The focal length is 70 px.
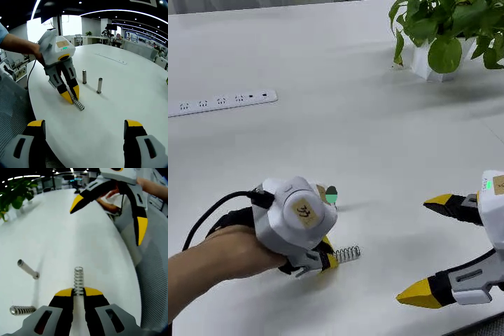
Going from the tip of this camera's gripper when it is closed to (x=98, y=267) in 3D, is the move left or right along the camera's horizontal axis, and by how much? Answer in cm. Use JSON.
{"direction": "right", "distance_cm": 3.7}

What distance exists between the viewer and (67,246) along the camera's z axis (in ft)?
0.570

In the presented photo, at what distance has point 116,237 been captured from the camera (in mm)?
206

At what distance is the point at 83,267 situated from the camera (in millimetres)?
143

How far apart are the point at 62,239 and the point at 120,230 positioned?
0.643ft

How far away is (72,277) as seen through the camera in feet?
0.428

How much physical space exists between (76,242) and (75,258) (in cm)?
4.5

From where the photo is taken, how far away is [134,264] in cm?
16.9

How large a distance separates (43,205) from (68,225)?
352 mm

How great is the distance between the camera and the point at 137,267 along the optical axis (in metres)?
0.162

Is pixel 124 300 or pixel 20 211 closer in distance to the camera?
pixel 124 300

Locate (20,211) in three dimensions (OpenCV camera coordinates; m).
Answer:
(-0.424, -0.286, 0.307)

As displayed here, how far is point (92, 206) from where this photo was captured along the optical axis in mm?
359

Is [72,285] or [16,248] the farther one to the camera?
[16,248]

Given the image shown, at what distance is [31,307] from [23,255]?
130 millimetres

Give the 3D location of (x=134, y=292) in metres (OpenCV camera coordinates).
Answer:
(0.112, 0.085, 0.114)

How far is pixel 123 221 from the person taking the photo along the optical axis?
22.5 cm

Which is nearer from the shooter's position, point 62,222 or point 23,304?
point 23,304

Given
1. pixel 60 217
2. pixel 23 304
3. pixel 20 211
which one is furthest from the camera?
pixel 20 211

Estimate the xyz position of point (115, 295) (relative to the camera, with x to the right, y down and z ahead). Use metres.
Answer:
(0.061, 0.080, 0.114)

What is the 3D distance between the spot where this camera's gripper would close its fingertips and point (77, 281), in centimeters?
1.3

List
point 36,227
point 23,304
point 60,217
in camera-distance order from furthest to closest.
point 60,217, point 36,227, point 23,304

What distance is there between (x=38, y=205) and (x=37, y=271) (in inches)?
20.92

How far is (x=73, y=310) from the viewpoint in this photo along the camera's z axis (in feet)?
0.309

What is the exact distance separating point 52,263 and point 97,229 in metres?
0.163

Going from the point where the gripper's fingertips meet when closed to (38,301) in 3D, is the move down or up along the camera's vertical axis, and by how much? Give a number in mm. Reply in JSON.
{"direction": "down", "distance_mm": 30}

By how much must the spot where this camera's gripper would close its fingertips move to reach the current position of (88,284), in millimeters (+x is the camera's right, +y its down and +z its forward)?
(17, -3, 11)
